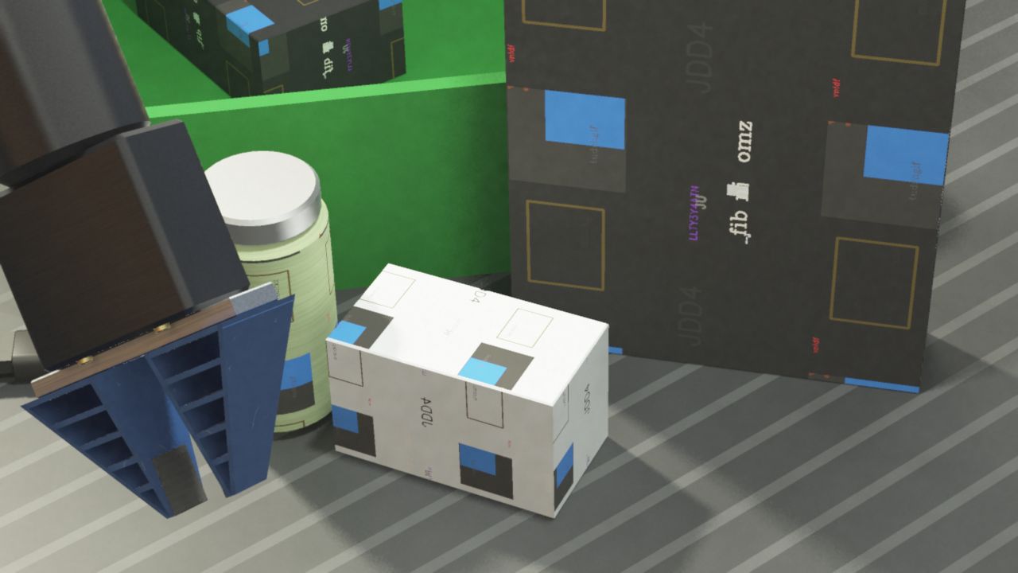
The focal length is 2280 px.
Query: If I'm looking through this camera, how far away is the point at 967,189 in meters?
Result: 1.268
Query: Please give distance of the point at 219,39 from the box at 469,388. I need it in meters.
Result: 0.380
Query: Is the point at 219,39 less than 3 meters away from where the picture was taken?
Result: Yes
Query: Depth to the box at 469,388, please. I need it in meters.
Result: 1.042
